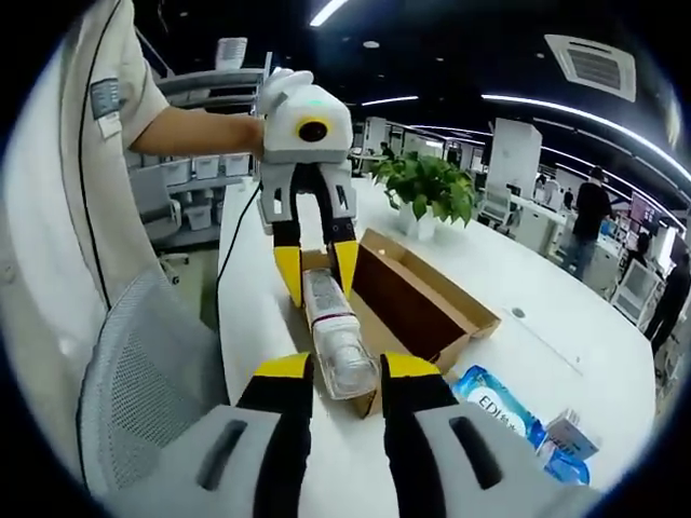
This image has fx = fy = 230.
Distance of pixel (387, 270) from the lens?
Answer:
roughly 40 centimetres
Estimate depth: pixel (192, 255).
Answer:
roughly 200 centimetres
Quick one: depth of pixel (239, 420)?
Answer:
roughly 5 centimetres
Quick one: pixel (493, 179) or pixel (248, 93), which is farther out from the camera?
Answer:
pixel (493, 179)
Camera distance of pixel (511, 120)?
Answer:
roughly 361 centimetres
